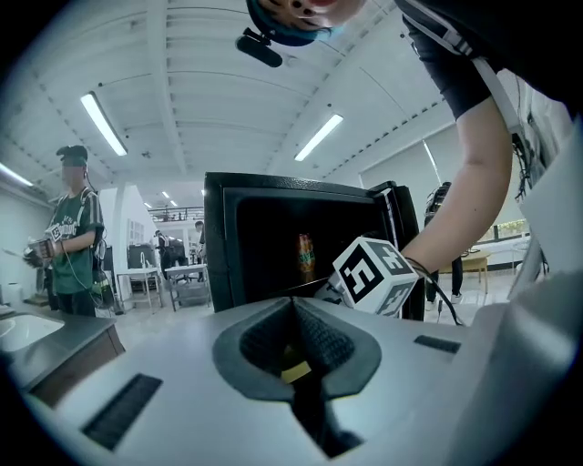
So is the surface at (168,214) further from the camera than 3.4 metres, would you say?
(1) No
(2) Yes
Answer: 2
